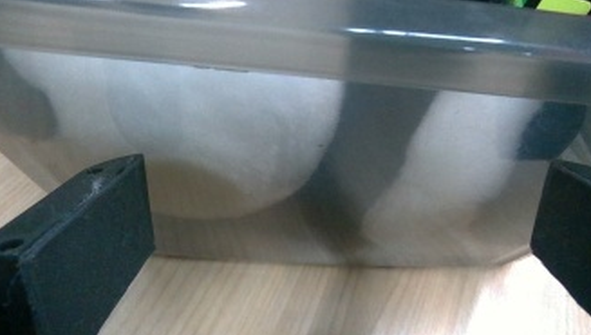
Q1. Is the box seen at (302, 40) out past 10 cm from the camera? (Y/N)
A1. N

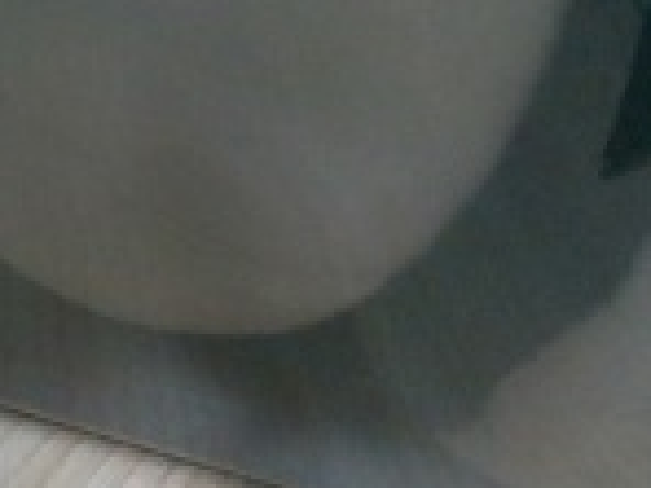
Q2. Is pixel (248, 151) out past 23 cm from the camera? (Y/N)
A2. N

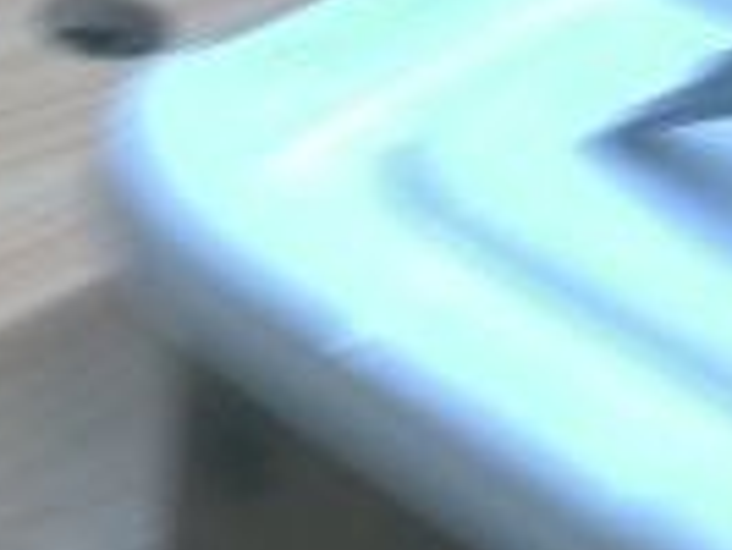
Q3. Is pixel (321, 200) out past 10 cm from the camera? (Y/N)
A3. Y

